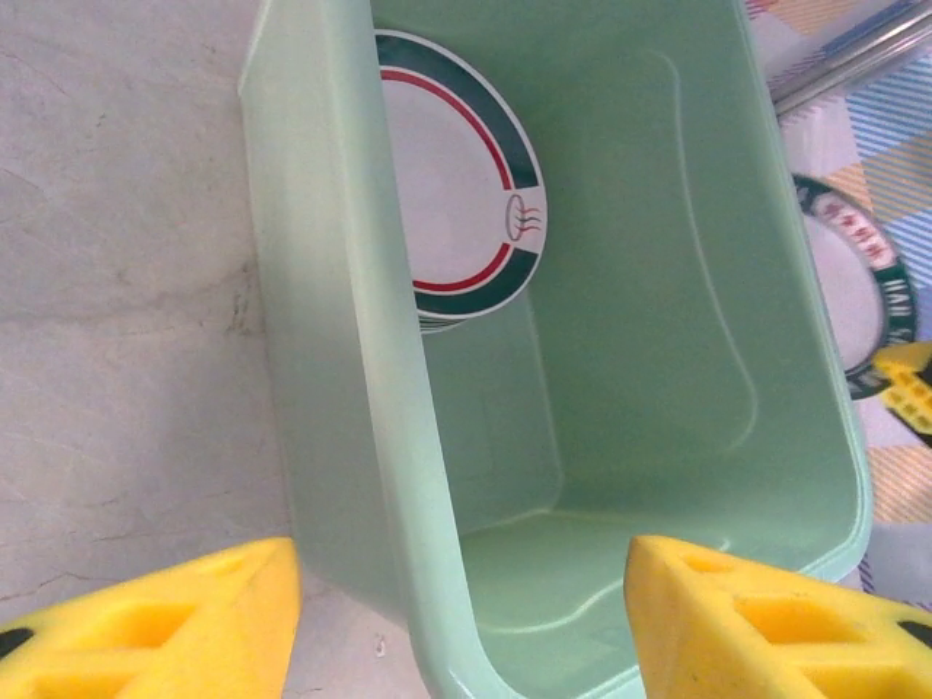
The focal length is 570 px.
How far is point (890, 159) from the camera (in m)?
0.684
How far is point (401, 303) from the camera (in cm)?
15.4
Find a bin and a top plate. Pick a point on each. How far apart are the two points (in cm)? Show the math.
Bin: at (481, 465), depth ≈ 38.3 cm
Top plate: at (468, 171), depth ≈ 38.2 cm
Difference in the image plane ≈ 19.7 cm
Depth difference = 38.3 - 38.2 = 0.1 cm
Distance = √(difference in the image plane² + depth difference²) = √(19.7² + 0.1²) = 19.7 cm
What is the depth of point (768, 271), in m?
0.303
